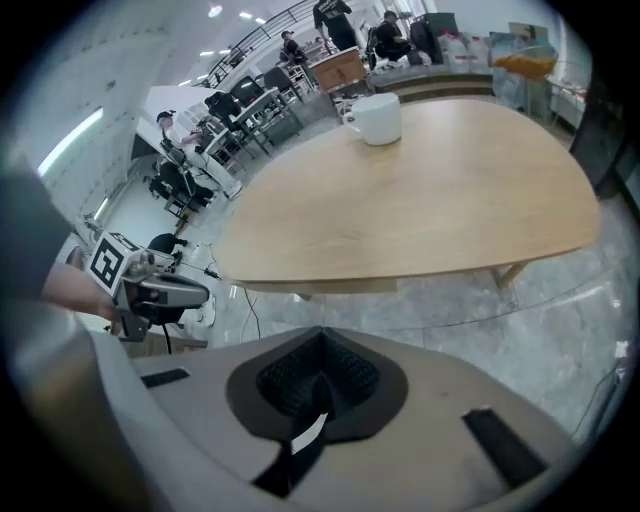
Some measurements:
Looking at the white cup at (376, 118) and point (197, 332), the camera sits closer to the white cup at (376, 118).
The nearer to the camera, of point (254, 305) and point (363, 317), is point (363, 317).
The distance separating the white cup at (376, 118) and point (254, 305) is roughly 110.3 centimeters.
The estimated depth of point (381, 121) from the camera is 23.2 centimeters.
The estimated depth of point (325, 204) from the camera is 27.9 centimeters.
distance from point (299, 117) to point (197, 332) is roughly 328.8 centimeters
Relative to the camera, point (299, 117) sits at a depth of 201.9 centimeters.
